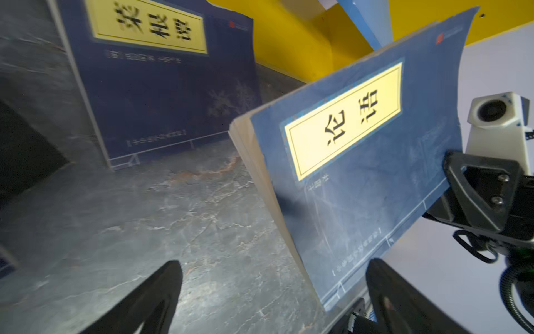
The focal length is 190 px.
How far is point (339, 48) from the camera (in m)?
0.472
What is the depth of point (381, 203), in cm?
14.1
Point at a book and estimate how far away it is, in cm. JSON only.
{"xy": [162, 58], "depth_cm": 16.2}
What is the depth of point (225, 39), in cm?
21.2
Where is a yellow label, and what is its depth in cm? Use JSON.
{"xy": [332, 127], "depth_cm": 11.1}
